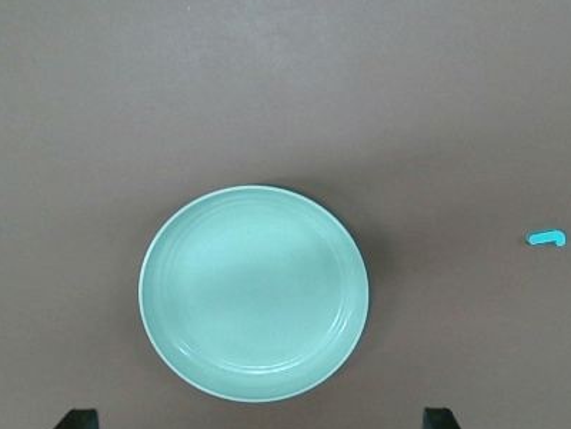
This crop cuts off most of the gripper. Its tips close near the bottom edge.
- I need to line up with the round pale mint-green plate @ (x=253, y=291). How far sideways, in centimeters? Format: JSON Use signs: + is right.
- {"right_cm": -3.0}
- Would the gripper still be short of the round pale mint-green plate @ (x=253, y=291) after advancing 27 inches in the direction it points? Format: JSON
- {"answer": false}
